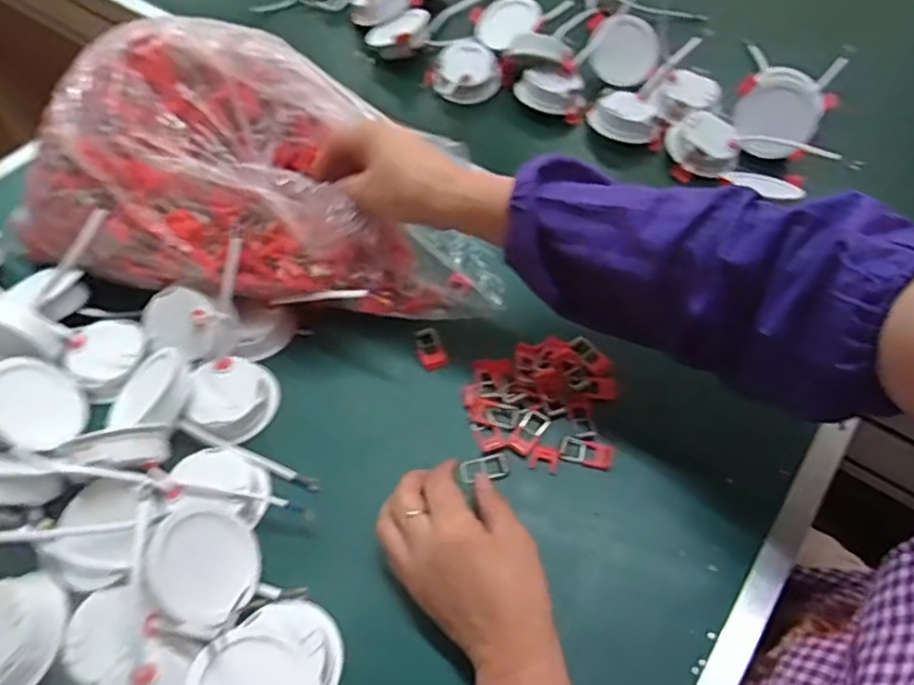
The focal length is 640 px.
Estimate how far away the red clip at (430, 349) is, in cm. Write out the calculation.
Endpoints: (420, 329), (439, 369)
True size ≈ 3.6 cm
Size in pixels = sqrt((439 - 420)^2 + (369 - 329)^2) = 44 px
Distance from the camera = focal length * true size / size in pixels = 640 * 3.6 / 44 = 52.4 cm
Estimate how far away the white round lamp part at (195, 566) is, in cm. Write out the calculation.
Endpoints: (194, 504), (194, 627)
True size ≈ 7.5 cm
Size in pixels = 627 - 504 = 123 px
Distance from the camera = focal length * true size / size in pixels = 640 * 7.5 / 123 = 39.0 cm
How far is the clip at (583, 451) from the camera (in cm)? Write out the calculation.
Endpoints: (560, 446), (613, 459)
True size ≈ 4.0 cm
Size in pixels = sqrt((613 - 560)^2 + (459 - 446)^2) = 55 px
Distance from the camera = focal length * true size / size in pixels = 640 * 4.0 / 55 = 46.5 cm
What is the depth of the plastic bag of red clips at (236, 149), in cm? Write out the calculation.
Endpoints: (21, 226), (500, 279)
True size ≈ 38.3 cm
Size in pixels = sqrt((500 - 21)^2 + (279 - 226)^2) = 482 px
Distance from the camera = focal length * true size / size in pixels = 640 * 38.3 / 482 = 50.9 cm
